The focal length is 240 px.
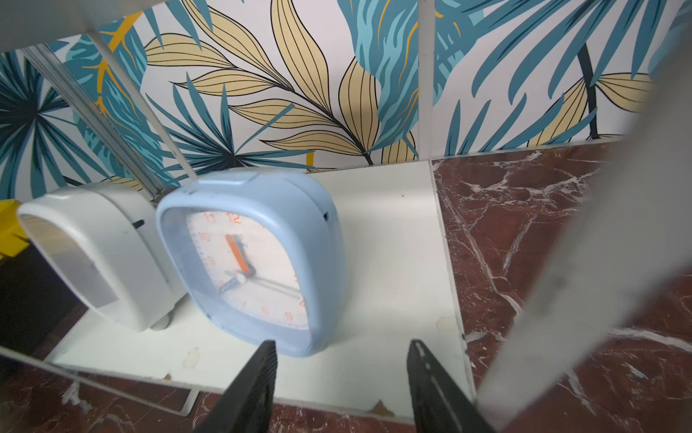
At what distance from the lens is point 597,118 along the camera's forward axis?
0.453 metres

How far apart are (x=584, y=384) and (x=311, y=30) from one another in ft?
1.892

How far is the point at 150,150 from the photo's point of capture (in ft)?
2.223

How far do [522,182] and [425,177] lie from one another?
30.1cm

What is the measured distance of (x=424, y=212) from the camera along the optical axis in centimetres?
19.5

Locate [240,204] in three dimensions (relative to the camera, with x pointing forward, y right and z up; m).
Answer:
(0.097, -0.040, 0.003)

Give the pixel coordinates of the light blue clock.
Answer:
(257, 258)

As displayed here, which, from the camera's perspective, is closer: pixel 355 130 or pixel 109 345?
pixel 109 345

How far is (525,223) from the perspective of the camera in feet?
1.183

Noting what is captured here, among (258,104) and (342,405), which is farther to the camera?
(258,104)

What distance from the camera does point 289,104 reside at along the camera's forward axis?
1.744ft

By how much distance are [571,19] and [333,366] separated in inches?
22.25

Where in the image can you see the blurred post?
(580, 262)

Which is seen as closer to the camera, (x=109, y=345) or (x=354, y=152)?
(x=109, y=345)

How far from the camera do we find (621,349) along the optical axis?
0.778 ft

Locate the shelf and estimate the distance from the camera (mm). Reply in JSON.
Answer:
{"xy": [393, 239], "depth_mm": 184}

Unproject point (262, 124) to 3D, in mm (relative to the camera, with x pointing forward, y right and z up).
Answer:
(571, -181, 195)

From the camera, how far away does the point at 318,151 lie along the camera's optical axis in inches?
23.40

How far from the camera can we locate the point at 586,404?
8.53 inches

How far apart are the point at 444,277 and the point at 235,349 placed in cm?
13.8
